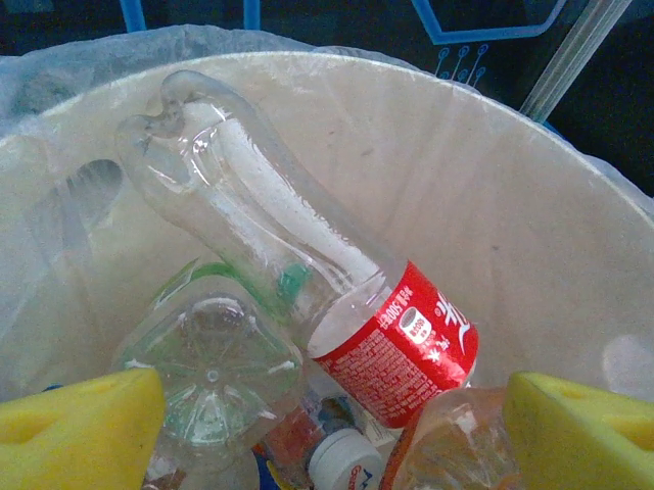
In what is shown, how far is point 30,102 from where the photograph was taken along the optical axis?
0.141 metres

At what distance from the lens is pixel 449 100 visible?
0.196 metres

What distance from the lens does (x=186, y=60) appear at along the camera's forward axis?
17.0 centimetres

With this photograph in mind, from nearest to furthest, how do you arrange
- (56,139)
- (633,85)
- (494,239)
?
(56,139), (494,239), (633,85)

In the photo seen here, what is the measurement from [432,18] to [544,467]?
0.558 m

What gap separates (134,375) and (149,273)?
15.2cm

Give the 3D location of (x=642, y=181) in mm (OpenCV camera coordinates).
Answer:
(504, -101, 629)

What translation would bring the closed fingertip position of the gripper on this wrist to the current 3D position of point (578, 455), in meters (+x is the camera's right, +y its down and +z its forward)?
(0.041, 0.001, -0.027)

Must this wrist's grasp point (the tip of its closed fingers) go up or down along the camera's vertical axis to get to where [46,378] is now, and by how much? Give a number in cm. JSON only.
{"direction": "down", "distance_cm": 1.9}

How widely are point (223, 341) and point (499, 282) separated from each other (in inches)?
6.40

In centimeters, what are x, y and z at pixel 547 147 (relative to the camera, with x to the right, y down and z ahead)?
(10.0, -4.4, 18.0)

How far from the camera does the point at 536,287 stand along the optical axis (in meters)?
0.208

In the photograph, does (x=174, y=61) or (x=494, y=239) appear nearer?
(x=174, y=61)

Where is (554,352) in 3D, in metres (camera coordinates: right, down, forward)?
(0.118, 0.056, 0.204)

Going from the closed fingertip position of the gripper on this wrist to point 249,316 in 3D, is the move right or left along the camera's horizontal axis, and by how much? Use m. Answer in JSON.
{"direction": "left", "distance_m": 0.030}

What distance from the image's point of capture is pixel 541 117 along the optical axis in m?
0.743

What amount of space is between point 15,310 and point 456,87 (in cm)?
20.8

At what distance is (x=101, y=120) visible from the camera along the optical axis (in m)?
0.156

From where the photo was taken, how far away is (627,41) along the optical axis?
0.597m

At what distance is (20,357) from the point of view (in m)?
0.143

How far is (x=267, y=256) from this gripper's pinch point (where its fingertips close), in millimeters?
74

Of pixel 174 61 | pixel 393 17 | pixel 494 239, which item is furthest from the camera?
pixel 393 17

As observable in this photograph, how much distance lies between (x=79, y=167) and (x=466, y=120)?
17.6 centimetres

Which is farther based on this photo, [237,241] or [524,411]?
[237,241]

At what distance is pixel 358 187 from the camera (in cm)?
25.3

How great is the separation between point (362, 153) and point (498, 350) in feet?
0.481

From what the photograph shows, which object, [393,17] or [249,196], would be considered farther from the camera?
[393,17]
